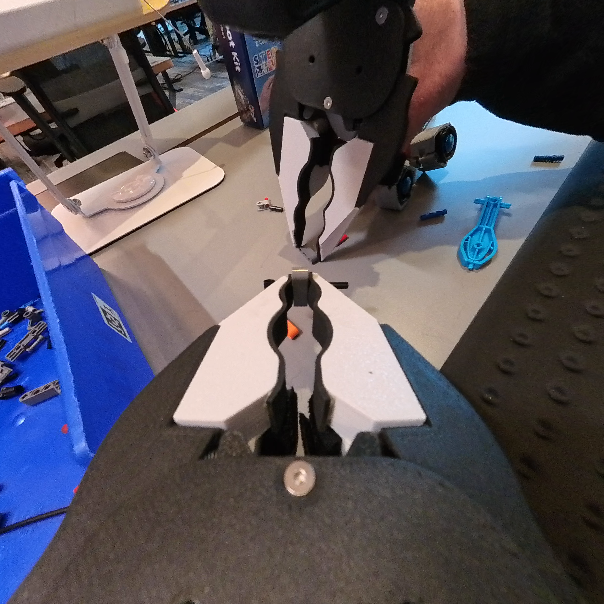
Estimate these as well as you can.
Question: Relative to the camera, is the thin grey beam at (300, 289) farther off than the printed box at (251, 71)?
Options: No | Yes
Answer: No

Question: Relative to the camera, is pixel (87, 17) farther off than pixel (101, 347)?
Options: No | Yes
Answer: Yes

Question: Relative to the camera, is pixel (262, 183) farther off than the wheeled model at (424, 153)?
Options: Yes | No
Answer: Yes

